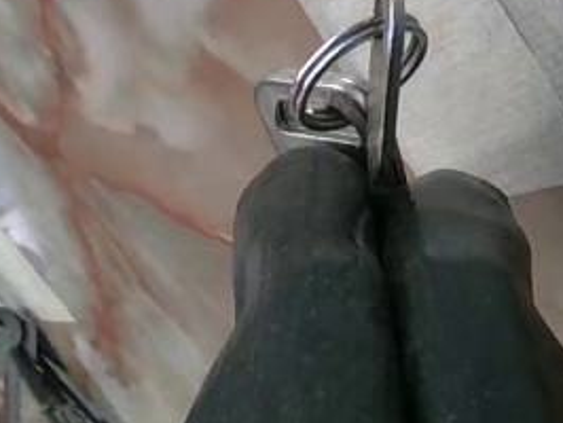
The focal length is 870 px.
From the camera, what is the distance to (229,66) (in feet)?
0.52

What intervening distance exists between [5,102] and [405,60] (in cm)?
15.7

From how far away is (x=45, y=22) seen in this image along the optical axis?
0.19m

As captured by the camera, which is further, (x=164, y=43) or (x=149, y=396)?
(x=149, y=396)

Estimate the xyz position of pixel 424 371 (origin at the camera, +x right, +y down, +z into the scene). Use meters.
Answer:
(0.011, 0.012, 0.064)

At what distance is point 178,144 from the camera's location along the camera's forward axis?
0.19 metres

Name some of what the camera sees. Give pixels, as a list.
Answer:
- keys (358,77)

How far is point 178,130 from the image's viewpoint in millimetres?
183

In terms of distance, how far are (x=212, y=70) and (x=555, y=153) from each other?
0.07m

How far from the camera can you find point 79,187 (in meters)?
0.24

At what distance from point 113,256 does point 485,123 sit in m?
0.15

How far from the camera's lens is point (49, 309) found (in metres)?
0.32

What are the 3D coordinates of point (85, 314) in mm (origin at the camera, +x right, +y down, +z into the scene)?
(-67, 35, 298)

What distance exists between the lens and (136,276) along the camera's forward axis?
9.72 inches

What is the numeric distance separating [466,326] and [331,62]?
2.16 inches

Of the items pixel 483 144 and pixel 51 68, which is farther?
pixel 51 68

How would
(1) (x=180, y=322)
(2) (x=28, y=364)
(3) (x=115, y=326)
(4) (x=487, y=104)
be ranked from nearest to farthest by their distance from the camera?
(4) (x=487, y=104) < (1) (x=180, y=322) < (3) (x=115, y=326) < (2) (x=28, y=364)

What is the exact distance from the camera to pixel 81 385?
35.1 centimetres
